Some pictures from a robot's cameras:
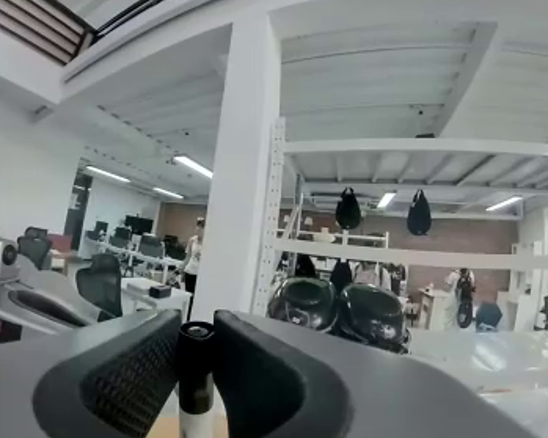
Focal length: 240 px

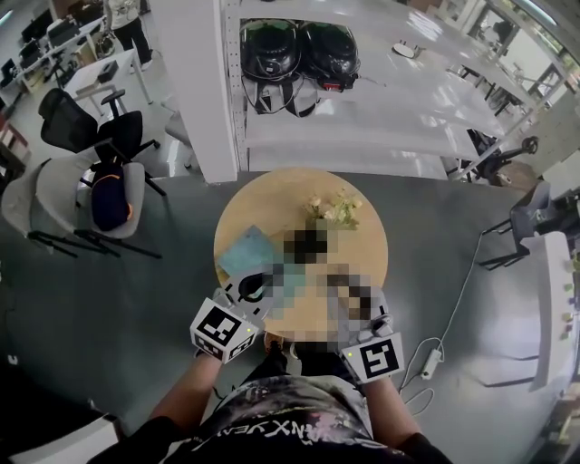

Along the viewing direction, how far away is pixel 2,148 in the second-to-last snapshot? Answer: 1.92m
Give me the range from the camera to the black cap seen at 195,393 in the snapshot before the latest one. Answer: 0.10m
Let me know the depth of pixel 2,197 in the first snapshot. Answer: 2.01m
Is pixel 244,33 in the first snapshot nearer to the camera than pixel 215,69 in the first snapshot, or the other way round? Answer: pixel 244,33 in the first snapshot
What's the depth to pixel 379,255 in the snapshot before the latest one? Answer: 0.89m
